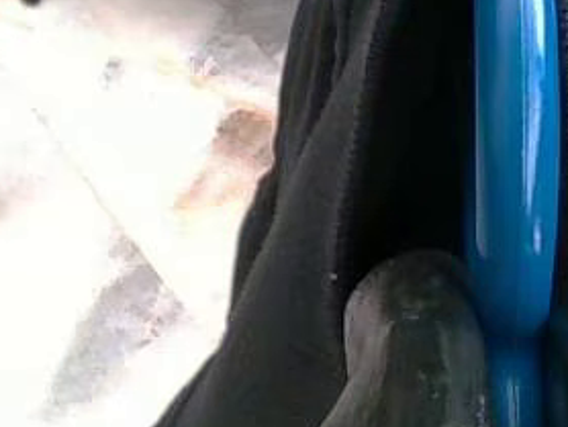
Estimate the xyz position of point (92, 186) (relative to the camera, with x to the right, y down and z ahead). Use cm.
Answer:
(-21.0, -2.9, 98.9)

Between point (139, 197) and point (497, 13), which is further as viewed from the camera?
point (139, 197)

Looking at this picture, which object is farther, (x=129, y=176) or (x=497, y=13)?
(x=129, y=176)

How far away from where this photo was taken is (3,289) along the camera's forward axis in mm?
903

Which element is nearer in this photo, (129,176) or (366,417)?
(366,417)

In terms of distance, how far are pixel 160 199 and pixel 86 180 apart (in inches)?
3.26

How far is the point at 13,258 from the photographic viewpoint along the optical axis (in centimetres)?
92.4

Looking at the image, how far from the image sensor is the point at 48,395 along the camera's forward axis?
2.788ft

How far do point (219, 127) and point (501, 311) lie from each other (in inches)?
39.63

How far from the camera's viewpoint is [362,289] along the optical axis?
0.088m

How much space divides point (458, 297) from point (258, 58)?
1101mm

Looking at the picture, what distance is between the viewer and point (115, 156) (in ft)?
3.340

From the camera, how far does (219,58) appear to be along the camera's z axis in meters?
1.143

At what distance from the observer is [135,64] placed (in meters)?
1.106

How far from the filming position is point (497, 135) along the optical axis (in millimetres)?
80

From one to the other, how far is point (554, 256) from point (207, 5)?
1153 mm

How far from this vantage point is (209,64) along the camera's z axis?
1.131m

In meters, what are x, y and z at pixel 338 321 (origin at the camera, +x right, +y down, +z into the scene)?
(0.007, 0.014, 0.106)

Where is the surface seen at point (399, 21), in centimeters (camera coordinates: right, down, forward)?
(1.4, -2.3, 9.9)

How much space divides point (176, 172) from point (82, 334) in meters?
0.230

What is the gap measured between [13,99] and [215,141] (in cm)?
23.5
